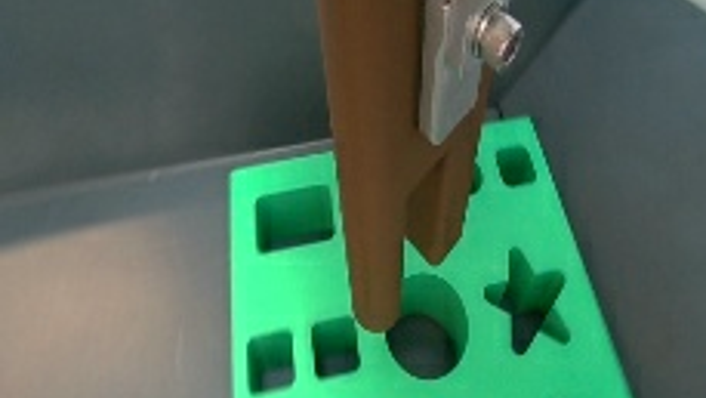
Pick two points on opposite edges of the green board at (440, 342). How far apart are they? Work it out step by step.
Physical span ≈ 23.1 cm
Opposite edges: (232, 346), (608, 340)
Span in pixels = √((608 − 232)² + (346 − 340)²) = 376 px
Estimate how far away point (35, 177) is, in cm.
38.0
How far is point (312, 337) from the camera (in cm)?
29.8
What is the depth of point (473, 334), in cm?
29.7
